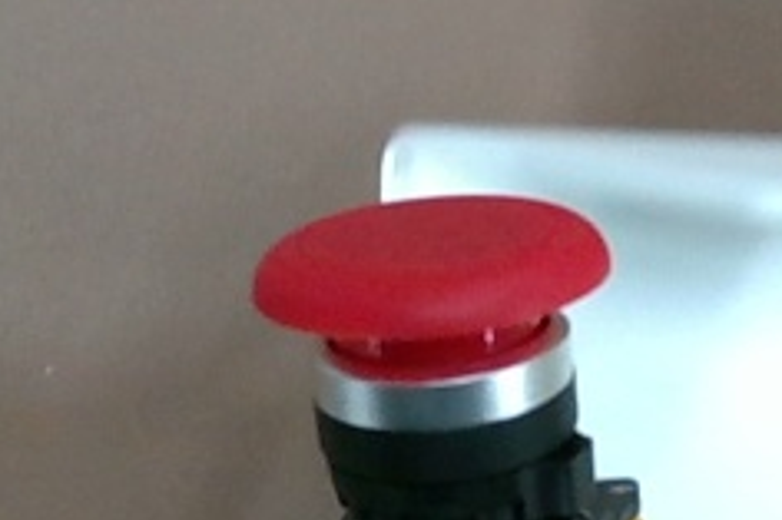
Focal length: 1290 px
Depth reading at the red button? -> Looks like 137 mm.
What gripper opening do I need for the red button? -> Around 40 mm across.
